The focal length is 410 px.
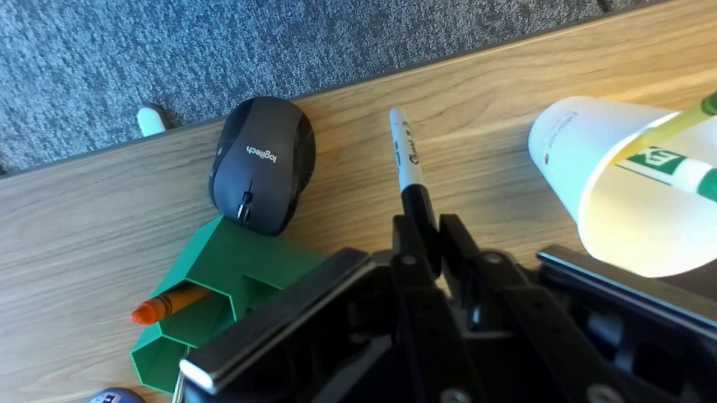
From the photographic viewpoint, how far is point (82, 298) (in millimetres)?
366

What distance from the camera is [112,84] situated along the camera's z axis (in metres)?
1.04

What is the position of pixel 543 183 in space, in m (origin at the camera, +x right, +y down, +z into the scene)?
(0.142, -0.013, 0.314)

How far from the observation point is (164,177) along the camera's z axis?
1.042 feet

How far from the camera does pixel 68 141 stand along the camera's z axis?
43.63 inches

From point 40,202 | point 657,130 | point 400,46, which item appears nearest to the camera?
point 657,130

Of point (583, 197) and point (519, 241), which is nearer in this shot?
point (583, 197)

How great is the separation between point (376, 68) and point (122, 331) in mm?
814

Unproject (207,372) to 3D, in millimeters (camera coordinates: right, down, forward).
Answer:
(-30, 34, 82)

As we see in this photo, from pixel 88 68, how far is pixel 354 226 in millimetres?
1021

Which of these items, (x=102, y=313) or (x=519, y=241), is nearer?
(x=519, y=241)

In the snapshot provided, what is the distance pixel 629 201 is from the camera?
0.754 feet

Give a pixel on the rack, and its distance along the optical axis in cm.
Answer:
(241,263), 28.5 cm

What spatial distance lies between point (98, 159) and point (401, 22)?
2.668ft

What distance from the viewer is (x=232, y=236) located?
0.31 metres

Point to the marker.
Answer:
(409, 150)

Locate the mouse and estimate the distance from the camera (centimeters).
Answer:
[260,168], 27.3 centimeters

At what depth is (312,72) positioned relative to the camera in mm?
1016

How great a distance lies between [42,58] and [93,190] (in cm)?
95.5

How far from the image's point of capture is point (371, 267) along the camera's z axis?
0.12 meters
